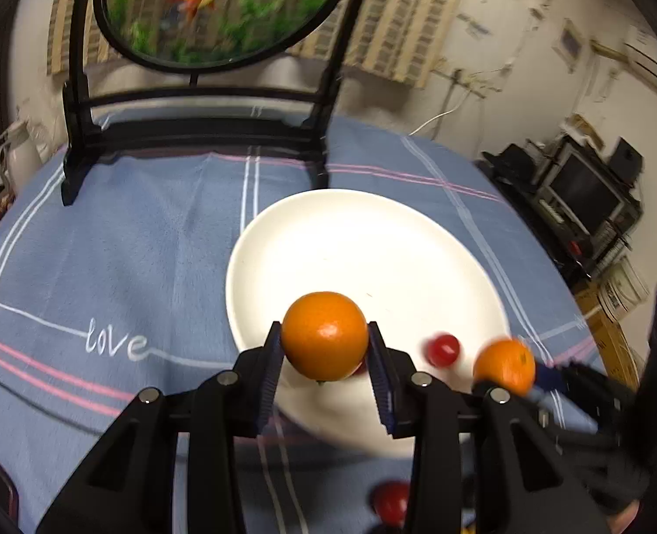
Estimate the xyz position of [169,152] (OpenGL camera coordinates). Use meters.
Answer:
(-0.220, 0.157, -0.301)

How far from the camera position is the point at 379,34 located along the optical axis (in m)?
0.574

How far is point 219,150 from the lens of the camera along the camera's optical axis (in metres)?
0.327

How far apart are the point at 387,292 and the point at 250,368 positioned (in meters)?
0.176

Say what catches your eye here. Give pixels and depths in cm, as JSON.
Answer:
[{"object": "smooth orange", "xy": [324, 335], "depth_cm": 9.7}, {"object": "blue tablecloth", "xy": [126, 267], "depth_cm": 18.3}]

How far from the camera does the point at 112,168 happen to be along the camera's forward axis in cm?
25.3

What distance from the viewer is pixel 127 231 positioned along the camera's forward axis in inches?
8.08

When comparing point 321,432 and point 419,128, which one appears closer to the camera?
point 321,432

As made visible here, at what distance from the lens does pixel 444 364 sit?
0.189 meters

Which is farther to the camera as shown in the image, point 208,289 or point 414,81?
point 414,81

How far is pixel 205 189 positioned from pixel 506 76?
1.359 m

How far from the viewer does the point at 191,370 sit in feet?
0.511

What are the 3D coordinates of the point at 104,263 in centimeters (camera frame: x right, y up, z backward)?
(-19.8, 0.2, -17.7)

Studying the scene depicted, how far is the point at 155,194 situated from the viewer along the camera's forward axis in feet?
0.797

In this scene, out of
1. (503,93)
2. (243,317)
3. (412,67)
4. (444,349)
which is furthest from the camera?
(503,93)

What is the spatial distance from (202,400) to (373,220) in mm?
250

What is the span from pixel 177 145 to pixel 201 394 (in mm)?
328

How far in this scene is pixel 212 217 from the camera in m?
0.247
